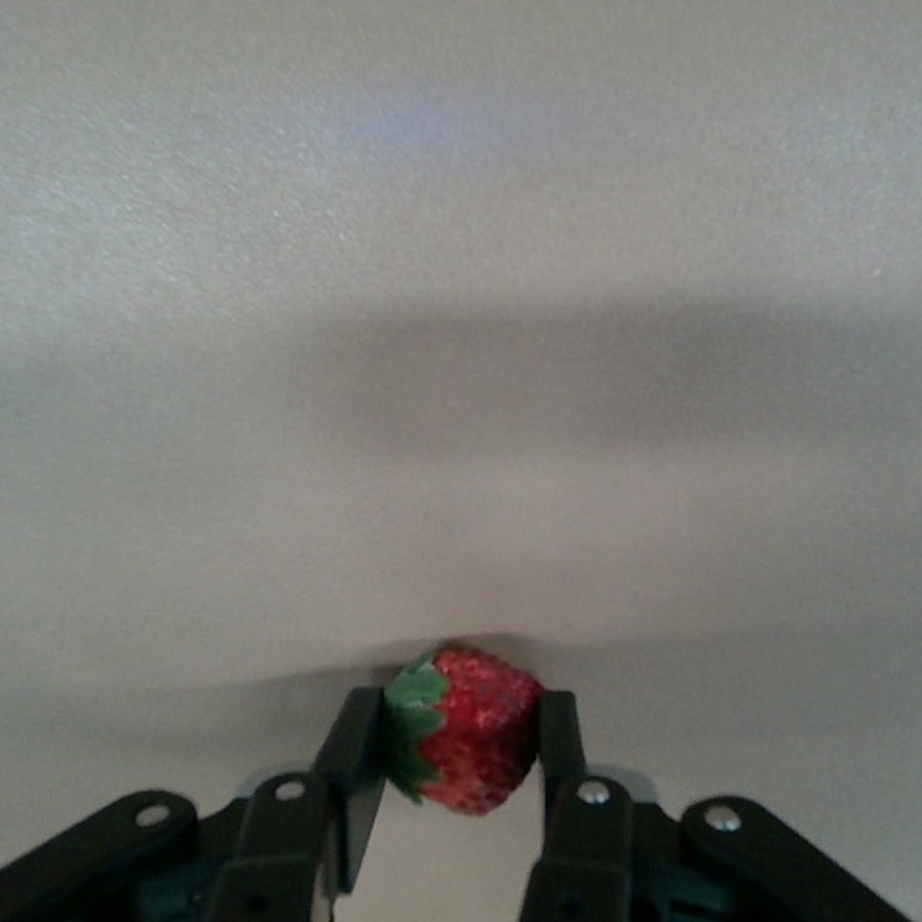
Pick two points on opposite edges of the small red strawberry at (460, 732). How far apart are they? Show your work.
Physical span ≈ 3.3 cm
Endpoints: (455, 812), (467, 645)
Span in the image = sqrt((467 - 455)^2 + (812 - 645)^2) = 167 px
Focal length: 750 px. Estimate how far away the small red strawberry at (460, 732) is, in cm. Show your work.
Distance from the camera = focal length * physical span / span in the image = 750 * 3.3 / 167 = 14.8 cm
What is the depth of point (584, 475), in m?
0.160
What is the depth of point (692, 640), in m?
0.171
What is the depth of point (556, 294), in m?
0.150
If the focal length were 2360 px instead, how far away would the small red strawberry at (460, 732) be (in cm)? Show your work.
Distance from the camera = focal length * physical span / span in the image = 2360 * 3.3 / 167 = 46.6 cm
